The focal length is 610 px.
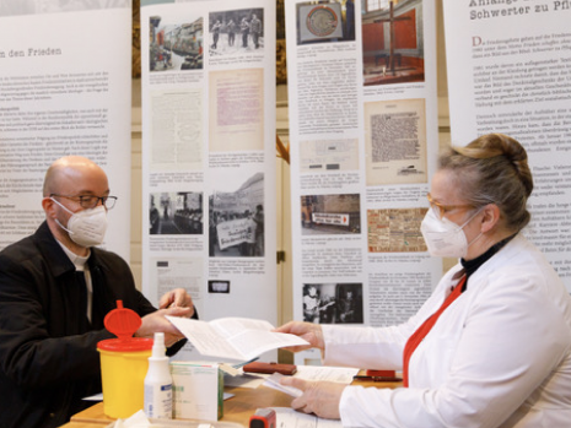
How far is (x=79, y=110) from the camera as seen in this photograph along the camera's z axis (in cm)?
340

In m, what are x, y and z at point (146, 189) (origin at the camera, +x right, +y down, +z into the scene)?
(-0.76, -0.13, 3.33)

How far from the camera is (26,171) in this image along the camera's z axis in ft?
11.2

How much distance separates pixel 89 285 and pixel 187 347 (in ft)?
3.34

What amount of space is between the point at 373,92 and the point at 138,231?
329 centimetres

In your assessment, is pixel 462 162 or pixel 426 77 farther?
pixel 426 77

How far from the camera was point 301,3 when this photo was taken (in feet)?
10.5

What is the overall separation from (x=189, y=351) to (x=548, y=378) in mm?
2093

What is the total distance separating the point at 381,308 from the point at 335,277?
0.88 ft

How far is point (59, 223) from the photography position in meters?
2.30

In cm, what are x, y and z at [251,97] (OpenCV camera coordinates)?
(-18, -62, 324)

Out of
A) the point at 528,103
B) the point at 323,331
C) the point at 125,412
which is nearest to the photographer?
the point at 125,412

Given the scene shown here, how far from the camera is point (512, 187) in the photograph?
165 centimetres

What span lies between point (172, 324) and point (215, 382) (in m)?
0.32

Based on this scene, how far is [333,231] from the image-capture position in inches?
122

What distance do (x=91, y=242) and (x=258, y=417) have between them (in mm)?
1340

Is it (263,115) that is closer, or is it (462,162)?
(462,162)

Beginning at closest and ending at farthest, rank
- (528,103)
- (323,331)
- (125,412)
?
(125,412), (323,331), (528,103)

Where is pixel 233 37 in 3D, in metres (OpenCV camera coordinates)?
(-0.28, -0.95, 3.26)

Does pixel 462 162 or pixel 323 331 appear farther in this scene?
pixel 323 331

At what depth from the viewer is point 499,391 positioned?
1371 millimetres

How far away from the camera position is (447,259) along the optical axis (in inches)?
183

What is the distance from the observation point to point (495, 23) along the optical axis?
2.97 m
